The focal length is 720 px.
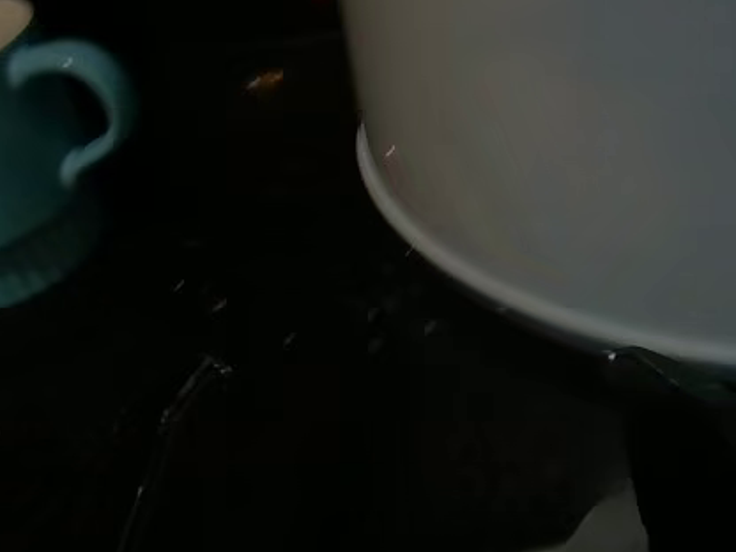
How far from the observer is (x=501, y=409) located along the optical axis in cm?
17.5

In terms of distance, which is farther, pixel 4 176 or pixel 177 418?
pixel 4 176

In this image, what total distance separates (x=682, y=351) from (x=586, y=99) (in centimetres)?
6.4

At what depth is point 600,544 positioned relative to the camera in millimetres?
145

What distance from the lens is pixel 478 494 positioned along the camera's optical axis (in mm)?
160

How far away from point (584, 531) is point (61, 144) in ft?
0.590

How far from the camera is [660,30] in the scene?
0.397ft

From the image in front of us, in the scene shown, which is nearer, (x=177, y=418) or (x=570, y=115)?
(x=177, y=418)

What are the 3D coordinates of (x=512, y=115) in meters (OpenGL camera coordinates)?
(0.030, 0.033, -0.151)

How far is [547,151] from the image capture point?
151 mm

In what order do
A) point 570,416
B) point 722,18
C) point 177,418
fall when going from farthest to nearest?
point 570,416 > point 722,18 > point 177,418

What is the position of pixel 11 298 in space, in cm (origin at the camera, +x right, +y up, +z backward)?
(-11.5, -0.7, -22.9)

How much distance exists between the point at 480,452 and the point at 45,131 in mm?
154

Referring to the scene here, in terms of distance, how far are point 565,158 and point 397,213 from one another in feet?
0.245

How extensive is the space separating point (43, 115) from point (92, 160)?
0.019 meters

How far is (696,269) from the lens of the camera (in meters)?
0.151

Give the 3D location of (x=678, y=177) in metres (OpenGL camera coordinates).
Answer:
(0.059, 0.018, -0.138)

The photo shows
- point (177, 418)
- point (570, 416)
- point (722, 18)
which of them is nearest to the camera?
point (177, 418)

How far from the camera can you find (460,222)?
0.610 ft

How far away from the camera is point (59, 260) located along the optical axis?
23.3cm

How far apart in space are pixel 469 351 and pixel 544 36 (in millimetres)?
85

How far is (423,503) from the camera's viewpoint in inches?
6.30
